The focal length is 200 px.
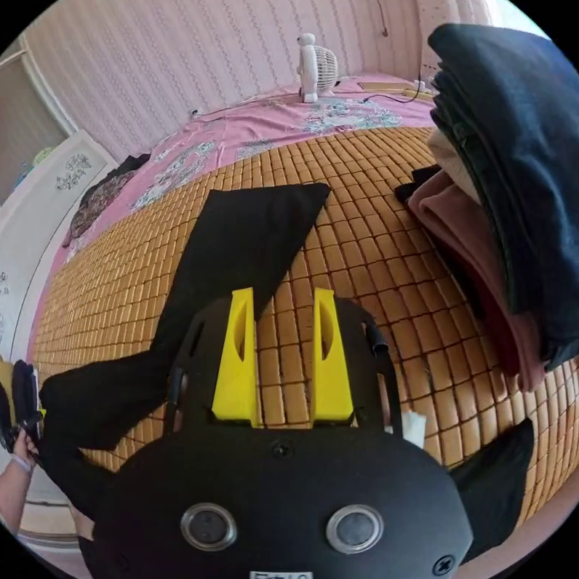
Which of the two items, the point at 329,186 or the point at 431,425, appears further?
the point at 329,186

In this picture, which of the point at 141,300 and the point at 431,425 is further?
the point at 141,300

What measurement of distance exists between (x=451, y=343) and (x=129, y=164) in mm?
1846

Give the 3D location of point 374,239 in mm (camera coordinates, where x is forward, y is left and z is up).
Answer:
(299, -133, 78)

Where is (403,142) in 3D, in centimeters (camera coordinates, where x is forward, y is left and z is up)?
(41.7, -30.9, 39.2)

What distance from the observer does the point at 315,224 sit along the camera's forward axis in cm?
33.8

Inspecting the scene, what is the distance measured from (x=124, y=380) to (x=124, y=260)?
14.20 inches

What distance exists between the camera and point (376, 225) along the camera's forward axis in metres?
0.308

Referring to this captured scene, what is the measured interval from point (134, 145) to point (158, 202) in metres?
1.682

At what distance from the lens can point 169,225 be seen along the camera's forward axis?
0.470 m

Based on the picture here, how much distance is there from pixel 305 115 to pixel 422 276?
793 millimetres

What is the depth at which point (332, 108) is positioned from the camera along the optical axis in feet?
2.084

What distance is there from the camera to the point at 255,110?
33.37 inches

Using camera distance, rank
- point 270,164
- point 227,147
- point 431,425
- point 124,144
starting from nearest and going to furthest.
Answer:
point 431,425 < point 270,164 < point 227,147 < point 124,144

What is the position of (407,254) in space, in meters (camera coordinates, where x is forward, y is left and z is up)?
(0.270, -0.174, 0.052)

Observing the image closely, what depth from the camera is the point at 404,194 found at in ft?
1.025

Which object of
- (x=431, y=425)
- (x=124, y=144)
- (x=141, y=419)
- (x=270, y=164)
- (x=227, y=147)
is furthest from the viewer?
(x=124, y=144)

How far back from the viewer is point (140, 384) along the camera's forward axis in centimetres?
26.3

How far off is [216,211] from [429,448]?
1.810 ft

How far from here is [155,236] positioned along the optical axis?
0.467 m

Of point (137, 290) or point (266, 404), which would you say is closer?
point (266, 404)

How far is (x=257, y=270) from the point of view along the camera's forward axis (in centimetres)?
31.7

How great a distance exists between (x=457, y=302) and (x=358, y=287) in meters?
0.140
